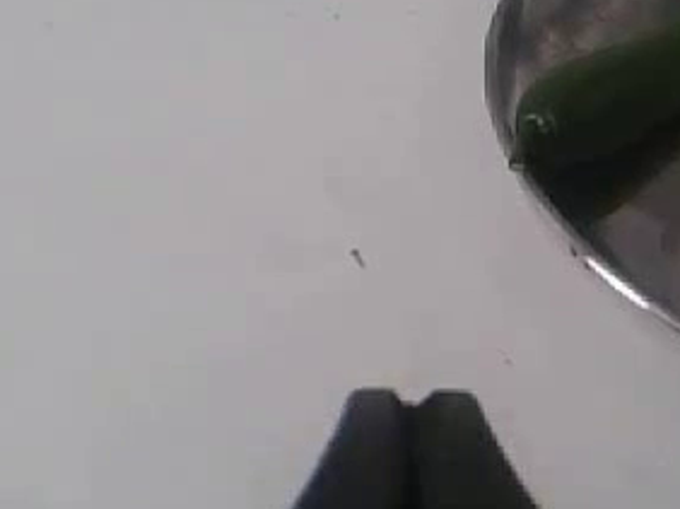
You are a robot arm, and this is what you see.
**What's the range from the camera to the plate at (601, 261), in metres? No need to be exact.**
0.32 m

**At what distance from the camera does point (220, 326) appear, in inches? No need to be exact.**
12 in

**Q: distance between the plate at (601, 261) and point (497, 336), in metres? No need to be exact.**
0.04 m

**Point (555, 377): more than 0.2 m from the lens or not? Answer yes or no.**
yes

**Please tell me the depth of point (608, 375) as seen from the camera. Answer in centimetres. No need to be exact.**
30 cm

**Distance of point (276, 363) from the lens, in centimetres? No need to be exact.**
30 cm

